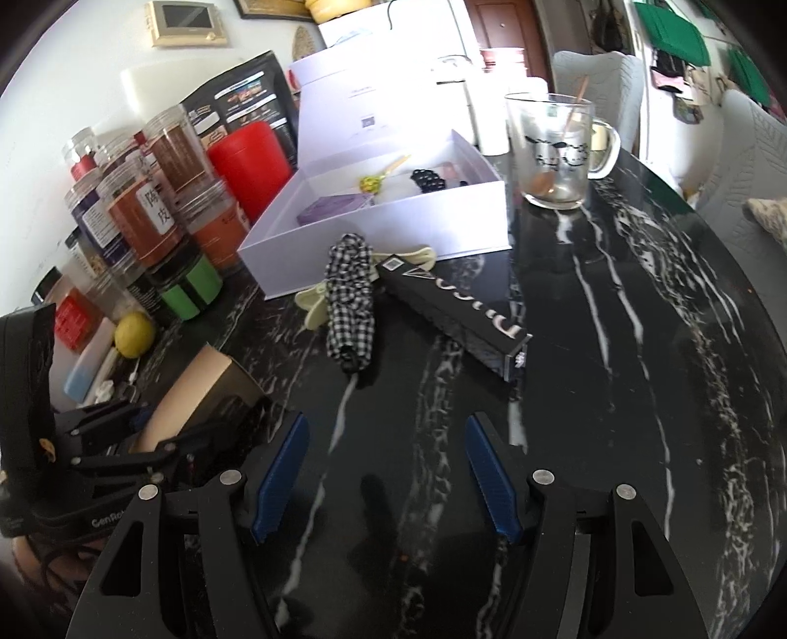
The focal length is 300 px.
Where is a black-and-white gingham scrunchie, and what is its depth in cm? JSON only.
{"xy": [348, 285], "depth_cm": 19.5}
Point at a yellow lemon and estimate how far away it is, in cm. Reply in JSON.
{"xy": [135, 334], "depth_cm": 26.7}
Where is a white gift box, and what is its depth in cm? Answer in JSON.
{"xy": [370, 102], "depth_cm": 35.5}
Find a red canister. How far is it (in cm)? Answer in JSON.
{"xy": [250, 158], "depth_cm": 30.6}
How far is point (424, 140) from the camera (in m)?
0.341
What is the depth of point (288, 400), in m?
0.188
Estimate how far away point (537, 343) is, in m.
0.162
